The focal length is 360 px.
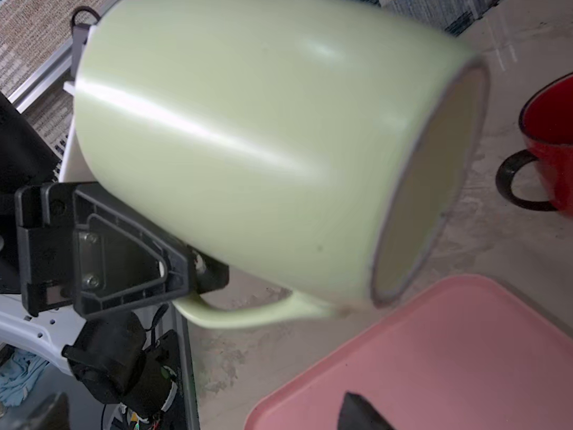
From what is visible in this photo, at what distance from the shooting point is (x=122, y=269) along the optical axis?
0.16 m

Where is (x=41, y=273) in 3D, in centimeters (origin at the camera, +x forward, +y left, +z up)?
(16.0, 12.4, -2.9)

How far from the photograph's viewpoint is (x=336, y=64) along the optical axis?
0.264 feet

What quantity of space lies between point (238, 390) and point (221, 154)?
388 mm

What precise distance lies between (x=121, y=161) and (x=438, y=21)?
775 millimetres

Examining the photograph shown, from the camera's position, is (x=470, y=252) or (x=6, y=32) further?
(x=6, y=32)

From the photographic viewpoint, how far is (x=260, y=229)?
0.09 m

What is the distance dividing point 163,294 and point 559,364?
11.25 inches

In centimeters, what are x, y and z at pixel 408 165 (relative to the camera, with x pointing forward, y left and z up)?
(7.8, -2.3, 0.9)

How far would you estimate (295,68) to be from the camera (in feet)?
0.27

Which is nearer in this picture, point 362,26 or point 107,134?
point 362,26

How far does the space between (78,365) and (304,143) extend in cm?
39.9

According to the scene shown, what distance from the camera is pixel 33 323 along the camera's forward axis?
34.2 cm

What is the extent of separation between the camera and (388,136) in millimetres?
77

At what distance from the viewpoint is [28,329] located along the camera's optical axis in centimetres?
34.1

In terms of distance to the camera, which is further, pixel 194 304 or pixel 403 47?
pixel 194 304

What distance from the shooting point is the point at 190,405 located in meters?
0.43
